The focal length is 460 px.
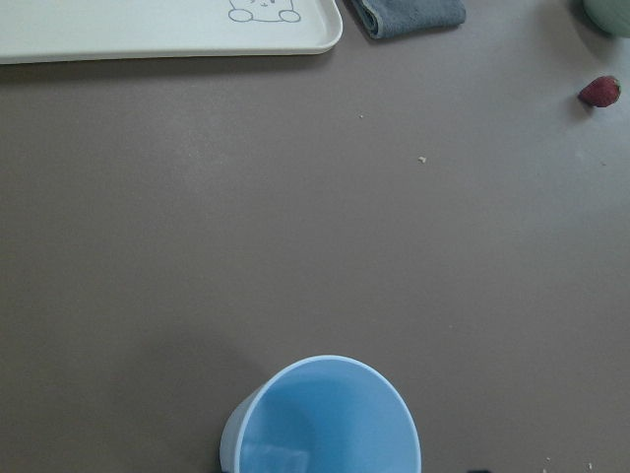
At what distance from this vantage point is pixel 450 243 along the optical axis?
0.342 meters

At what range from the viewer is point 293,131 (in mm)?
323

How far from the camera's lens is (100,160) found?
26.3 cm

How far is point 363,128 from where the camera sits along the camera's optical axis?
34.9cm

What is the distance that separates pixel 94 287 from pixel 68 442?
7.4 centimetres

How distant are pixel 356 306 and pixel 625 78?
480mm

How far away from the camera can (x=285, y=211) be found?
0.298 m

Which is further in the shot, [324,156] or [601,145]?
[601,145]

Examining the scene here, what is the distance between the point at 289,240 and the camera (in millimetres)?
291

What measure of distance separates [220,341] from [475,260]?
0.201 metres

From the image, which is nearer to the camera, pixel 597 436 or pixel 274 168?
pixel 274 168

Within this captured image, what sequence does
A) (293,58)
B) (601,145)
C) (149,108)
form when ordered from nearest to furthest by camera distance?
(149,108), (293,58), (601,145)

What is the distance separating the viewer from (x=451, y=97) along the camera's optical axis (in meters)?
0.402

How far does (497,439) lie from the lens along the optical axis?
0.981 ft

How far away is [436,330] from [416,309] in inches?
0.77

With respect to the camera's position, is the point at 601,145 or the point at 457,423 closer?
the point at 457,423

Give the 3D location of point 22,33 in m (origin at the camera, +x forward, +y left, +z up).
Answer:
(0.268, 0.173, 0.121)

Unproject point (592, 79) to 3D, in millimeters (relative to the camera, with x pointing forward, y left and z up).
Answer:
(506, -307, 177)

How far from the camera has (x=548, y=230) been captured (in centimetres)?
39.0

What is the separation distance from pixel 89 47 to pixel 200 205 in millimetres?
120

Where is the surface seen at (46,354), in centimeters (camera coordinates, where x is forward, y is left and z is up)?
(21.9, 12.9, -5.5)

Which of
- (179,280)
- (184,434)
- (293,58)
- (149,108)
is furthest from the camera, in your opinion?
(293,58)

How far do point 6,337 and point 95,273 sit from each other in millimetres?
49
